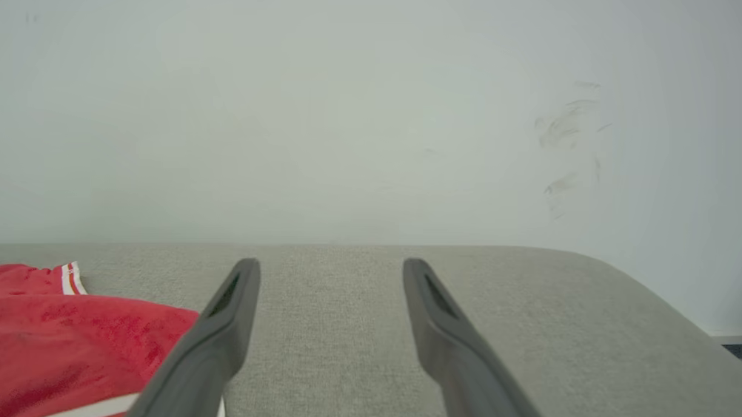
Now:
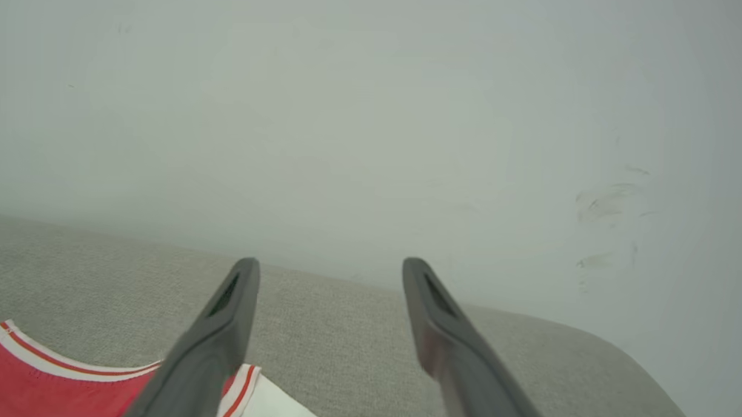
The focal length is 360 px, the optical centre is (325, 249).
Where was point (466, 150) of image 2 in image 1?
[419, 91]
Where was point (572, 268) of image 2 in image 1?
[541, 195]
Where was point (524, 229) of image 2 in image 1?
[489, 164]
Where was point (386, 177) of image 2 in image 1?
[343, 134]
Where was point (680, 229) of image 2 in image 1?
[638, 137]
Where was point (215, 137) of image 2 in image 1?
[154, 121]
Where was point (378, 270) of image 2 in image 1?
[352, 232]
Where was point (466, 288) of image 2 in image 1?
[443, 235]
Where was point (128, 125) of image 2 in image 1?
[57, 124]
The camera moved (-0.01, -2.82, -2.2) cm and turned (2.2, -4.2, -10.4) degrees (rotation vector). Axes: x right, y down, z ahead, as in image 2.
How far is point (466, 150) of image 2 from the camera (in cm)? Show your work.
Same point in image 1: (419, 91)
Lens distortion: small
Corrected for the turn = (419, 91) rotated by (-2.2, 4.2, 10.4) degrees = (472, 125)
Shift in y = 125 - 150 = -25 px
Pixels from centre = 125 - 249 = -124 px
Depth = (focal length * move down - pixels from centre * move ahead) / shift = (360 * (-2.82) - (-124) * (-2.2)) / (-25) = (-1015.2 - 272.8) / (-25) = -1288 / (-25) = 51.5 cm
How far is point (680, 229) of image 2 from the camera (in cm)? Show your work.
Same point in image 1: (638, 137)
Lens distortion: too large to triangulate
Estimated depth ~ 49.9 cm
